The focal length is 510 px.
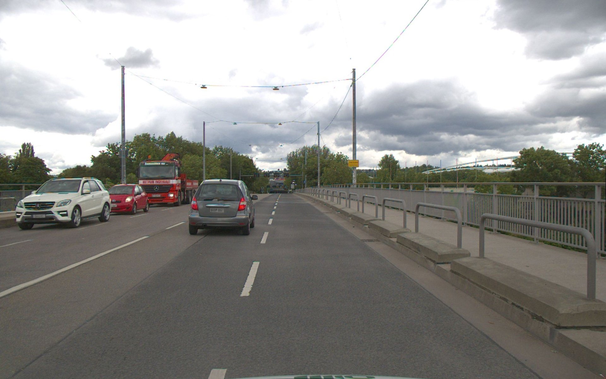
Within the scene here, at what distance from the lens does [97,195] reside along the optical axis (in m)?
20.1

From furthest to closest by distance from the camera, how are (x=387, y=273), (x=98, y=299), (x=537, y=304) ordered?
1. (x=387, y=273)
2. (x=98, y=299)
3. (x=537, y=304)

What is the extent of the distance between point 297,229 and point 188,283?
9683 millimetres

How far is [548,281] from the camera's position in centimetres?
655

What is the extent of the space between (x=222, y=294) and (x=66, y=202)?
12740 mm

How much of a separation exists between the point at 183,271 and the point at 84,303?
2.51 metres

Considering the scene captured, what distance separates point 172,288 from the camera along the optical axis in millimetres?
7495

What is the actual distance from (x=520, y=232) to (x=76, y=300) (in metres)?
10.0

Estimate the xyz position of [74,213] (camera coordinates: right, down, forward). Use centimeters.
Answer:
(-819, 91, 1787)

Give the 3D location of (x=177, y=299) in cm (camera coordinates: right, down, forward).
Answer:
(-174, 144, 680)

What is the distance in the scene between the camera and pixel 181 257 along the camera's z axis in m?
10.7

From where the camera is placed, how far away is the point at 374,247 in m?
12.8

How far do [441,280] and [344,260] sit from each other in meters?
2.70

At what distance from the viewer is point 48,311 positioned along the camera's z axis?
6100 millimetres

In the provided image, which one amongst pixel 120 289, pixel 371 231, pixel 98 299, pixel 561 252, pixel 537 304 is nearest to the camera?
pixel 537 304

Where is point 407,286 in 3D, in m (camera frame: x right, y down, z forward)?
(1.56, 1.49, 8.00)

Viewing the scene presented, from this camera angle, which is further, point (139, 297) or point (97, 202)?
point (97, 202)

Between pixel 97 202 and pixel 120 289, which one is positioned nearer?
pixel 120 289

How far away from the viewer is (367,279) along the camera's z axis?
27.8ft

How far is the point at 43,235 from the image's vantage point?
15751 mm

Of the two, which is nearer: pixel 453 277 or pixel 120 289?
pixel 120 289

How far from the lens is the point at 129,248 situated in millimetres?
11823

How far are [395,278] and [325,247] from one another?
4138 millimetres
